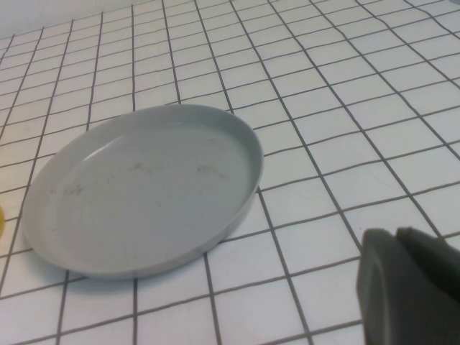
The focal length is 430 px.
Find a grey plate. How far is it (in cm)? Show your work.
Position in the image: (144, 190)
Endpoints: (23, 229), (263, 157)
Size in pixels = sqrt((263 - 23)**2 + (229 - 157)**2) = 251 px
Real size ~ 18.8 cm
Depth = focal length * real size / size in pixels = 430 * 18.8 / 251 = 32.2 cm
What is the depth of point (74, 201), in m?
0.360
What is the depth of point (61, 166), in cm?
38.3
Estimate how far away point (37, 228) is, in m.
0.333
